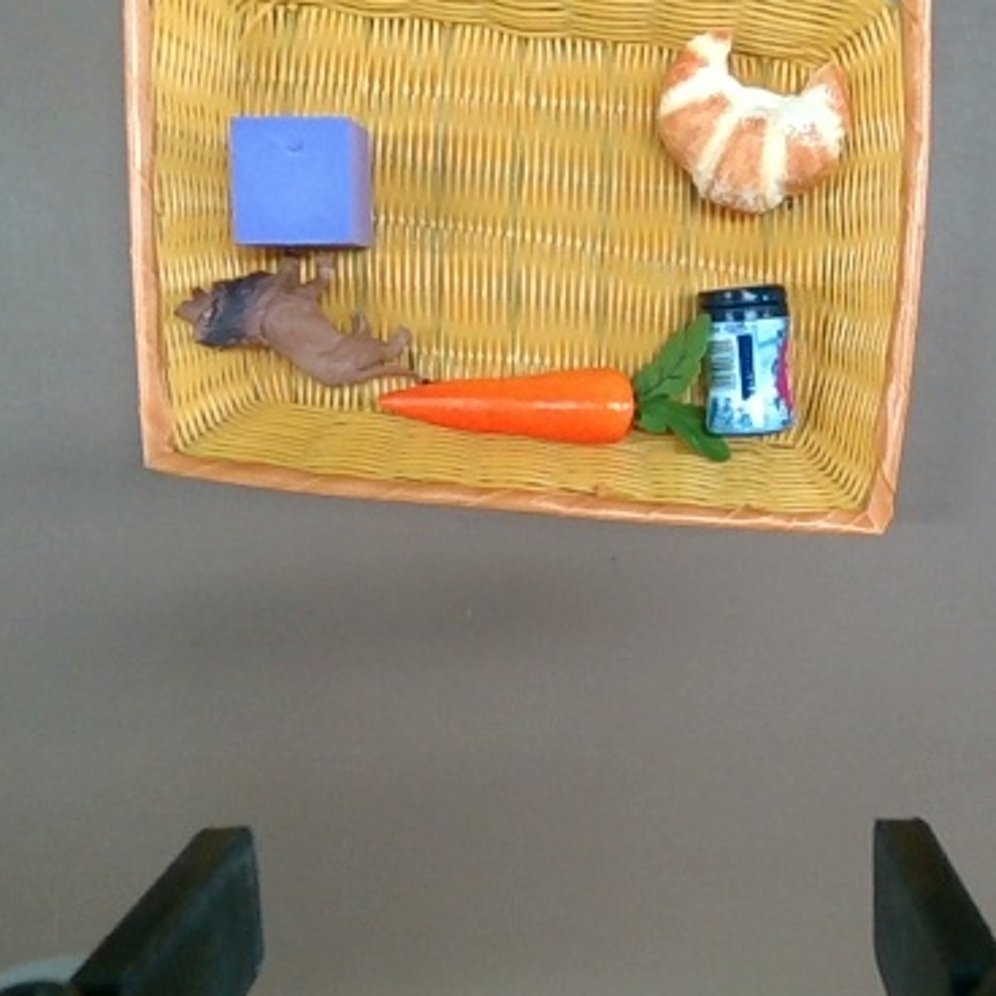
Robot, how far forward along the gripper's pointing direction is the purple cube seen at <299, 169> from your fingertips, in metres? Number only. 0.38
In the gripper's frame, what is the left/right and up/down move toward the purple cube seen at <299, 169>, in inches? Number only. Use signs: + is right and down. (-6, -6)
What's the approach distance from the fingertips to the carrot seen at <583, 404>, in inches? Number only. 16
